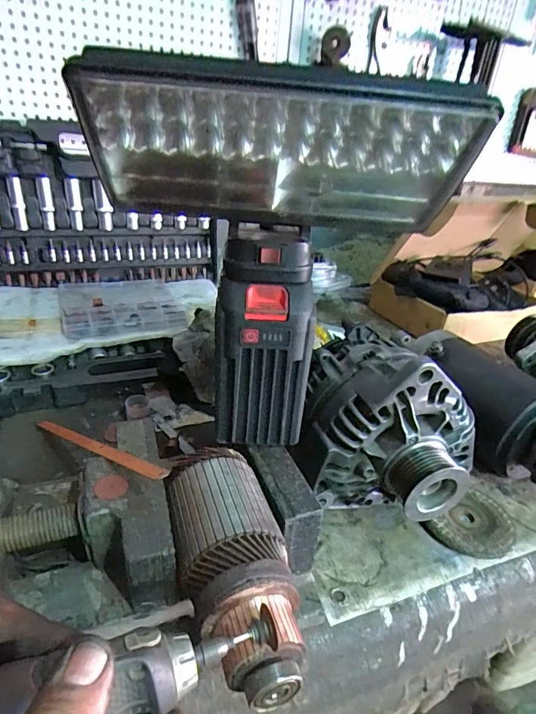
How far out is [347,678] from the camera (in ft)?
1.181

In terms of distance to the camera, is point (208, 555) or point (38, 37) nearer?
point (208, 555)

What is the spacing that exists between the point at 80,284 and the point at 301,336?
566mm

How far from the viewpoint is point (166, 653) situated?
207mm

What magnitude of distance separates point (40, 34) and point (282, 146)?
0.578 metres

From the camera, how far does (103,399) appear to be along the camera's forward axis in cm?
56.3

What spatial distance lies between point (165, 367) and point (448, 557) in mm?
389

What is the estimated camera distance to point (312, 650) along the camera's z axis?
0.345m

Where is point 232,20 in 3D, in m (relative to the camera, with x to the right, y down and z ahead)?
(-0.056, -0.539, 0.714)

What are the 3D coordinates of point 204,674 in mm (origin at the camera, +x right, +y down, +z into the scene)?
(-45, 225, 316)

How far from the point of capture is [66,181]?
702 millimetres

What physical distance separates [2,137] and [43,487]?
1.738 ft

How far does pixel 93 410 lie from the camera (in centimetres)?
55.8

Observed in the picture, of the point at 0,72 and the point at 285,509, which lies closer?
the point at 285,509

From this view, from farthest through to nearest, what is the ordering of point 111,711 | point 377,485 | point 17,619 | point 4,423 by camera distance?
1. point 4,423
2. point 377,485
3. point 17,619
4. point 111,711

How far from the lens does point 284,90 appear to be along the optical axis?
229mm

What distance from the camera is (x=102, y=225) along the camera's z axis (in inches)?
29.81

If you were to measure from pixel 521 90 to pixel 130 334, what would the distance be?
0.990m

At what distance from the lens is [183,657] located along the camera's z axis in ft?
0.687

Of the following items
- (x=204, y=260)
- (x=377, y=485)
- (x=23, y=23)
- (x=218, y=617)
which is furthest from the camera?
(x=204, y=260)

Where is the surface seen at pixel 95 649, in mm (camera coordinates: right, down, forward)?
(-71, 121, 185)

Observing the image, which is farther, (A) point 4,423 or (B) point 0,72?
(B) point 0,72

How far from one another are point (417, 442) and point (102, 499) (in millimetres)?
260
